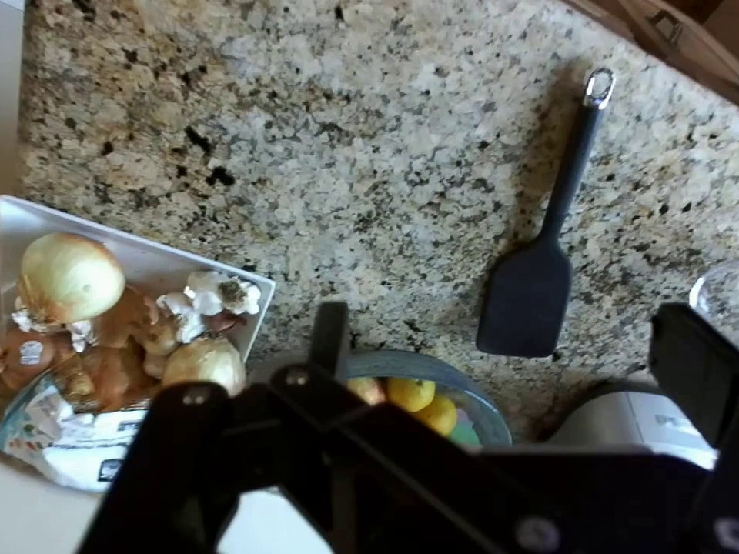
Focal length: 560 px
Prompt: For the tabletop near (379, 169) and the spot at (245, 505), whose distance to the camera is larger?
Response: The spot at (245, 505), it's more distant.

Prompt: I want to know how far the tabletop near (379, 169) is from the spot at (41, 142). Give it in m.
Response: Straight line: 0.320 m.

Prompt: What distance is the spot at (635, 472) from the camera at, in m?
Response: I'd estimate 0.090 m.

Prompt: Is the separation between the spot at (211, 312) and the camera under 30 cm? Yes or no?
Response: no

